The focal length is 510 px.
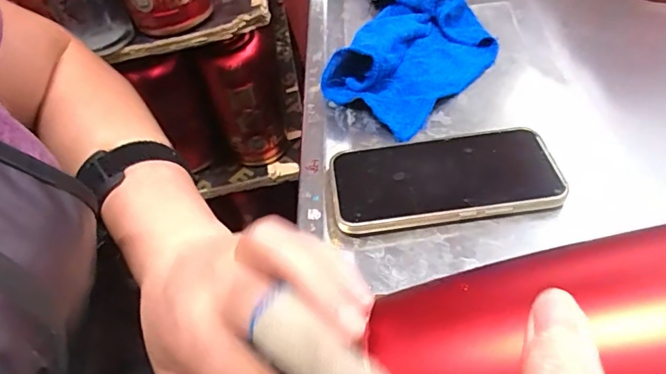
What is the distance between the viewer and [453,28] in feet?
1.657

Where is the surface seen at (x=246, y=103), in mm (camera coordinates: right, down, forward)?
(-96, -93, 566)

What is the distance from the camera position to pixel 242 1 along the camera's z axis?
1.705ft

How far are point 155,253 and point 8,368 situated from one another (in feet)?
0.332

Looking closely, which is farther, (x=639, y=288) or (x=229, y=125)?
(x=229, y=125)

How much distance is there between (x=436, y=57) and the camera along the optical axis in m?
0.476

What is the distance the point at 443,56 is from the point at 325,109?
0.431 ft

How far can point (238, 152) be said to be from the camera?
0.642m

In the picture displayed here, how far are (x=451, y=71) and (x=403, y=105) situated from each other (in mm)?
69

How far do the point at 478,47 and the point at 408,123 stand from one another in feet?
0.428

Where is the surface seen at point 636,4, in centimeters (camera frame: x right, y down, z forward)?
(31.5, -19.0, 52.5)

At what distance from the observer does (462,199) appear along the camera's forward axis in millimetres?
343

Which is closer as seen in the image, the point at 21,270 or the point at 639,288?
the point at 639,288

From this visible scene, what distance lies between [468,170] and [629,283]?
192 millimetres

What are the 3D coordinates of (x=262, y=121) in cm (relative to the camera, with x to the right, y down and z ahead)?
(-8.3, -7.7, 59.9)

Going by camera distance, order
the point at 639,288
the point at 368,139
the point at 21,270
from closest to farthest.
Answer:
the point at 639,288
the point at 21,270
the point at 368,139

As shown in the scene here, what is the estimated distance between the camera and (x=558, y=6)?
0.532m

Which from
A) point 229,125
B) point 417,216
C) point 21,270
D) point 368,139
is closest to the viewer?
point 21,270

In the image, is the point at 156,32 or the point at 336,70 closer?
the point at 336,70

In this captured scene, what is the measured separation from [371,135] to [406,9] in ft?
0.592

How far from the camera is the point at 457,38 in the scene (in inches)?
19.50

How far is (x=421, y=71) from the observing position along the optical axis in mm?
464

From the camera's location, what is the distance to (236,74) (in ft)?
1.830
